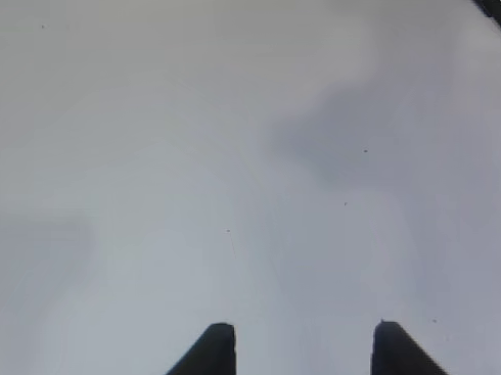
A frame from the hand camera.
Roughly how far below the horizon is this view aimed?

79 degrees.

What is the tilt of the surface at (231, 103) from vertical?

90 degrees.

